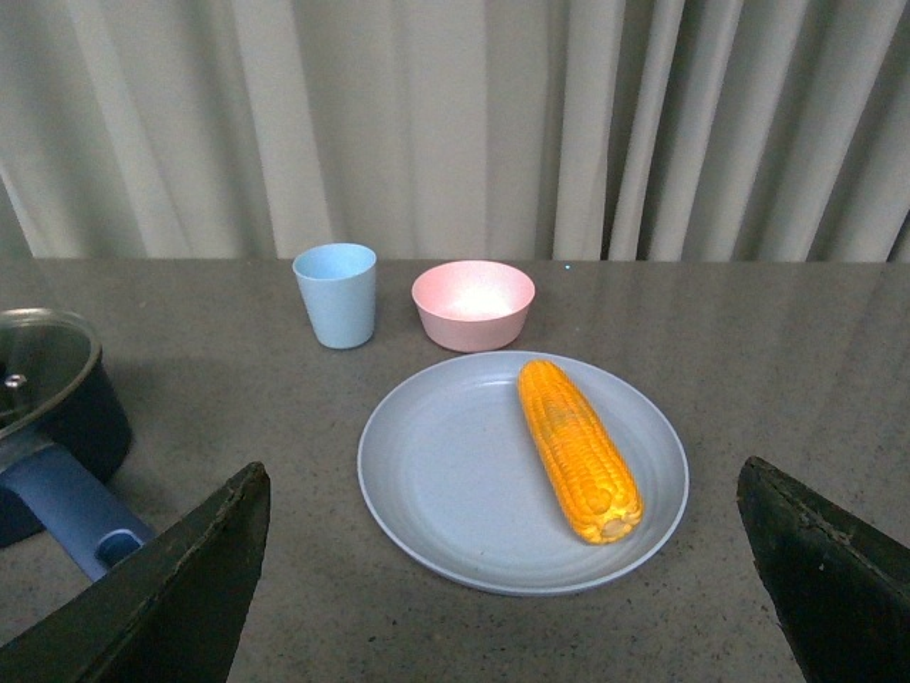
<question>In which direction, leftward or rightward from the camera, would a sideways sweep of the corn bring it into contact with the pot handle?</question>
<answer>leftward</answer>
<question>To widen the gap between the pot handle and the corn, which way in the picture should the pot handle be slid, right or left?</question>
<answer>left</answer>
